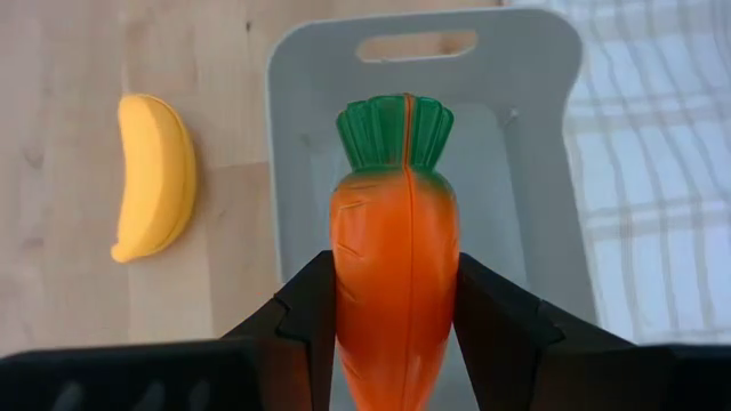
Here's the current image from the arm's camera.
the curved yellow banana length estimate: 9cm
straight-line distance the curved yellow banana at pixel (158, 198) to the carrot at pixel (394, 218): 16cm
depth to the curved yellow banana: 19cm
